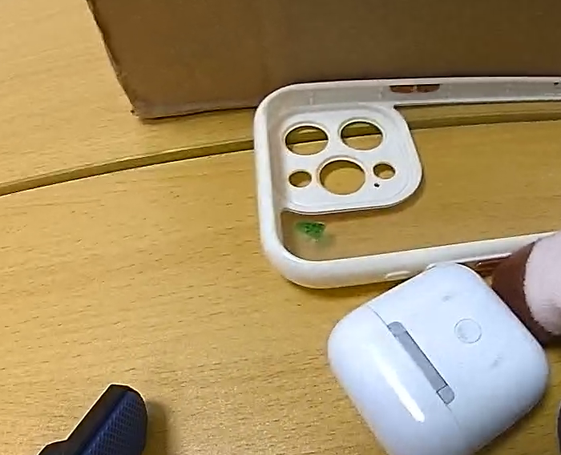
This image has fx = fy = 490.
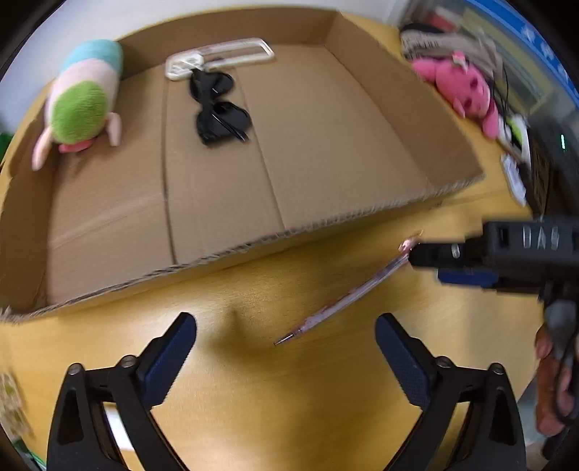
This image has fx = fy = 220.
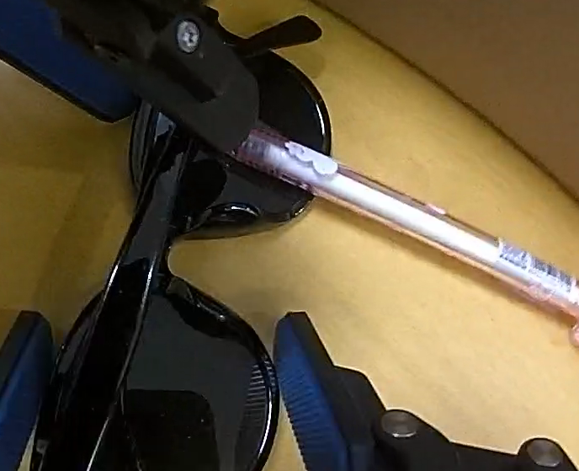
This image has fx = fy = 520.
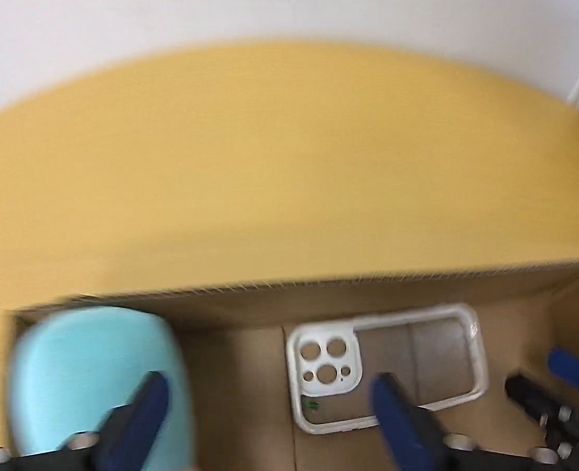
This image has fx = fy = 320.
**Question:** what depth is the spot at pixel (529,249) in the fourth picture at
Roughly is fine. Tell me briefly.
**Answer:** 0.28 m from the camera.

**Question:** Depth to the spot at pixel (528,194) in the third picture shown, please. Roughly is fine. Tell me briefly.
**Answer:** Somewhere near 0.17 m.

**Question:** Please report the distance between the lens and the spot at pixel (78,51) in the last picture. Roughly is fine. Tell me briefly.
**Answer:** I'd estimate 0.42 m.

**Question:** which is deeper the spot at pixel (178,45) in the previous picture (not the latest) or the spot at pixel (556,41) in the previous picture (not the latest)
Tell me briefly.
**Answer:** My answer is the spot at pixel (556,41) in the previous picture (not the latest).

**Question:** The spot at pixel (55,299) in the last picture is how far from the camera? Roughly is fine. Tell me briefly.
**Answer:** Around 0.23 m.

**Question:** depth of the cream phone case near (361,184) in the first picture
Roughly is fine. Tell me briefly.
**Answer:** About 0.16 m from the camera.

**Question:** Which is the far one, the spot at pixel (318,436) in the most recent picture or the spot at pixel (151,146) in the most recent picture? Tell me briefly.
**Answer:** Farther: the spot at pixel (151,146) in the most recent picture

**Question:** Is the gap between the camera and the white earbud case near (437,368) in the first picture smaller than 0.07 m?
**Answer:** no

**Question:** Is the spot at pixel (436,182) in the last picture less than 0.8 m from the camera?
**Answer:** yes

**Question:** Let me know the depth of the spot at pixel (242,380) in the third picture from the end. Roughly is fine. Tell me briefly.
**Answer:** About 0.14 m.

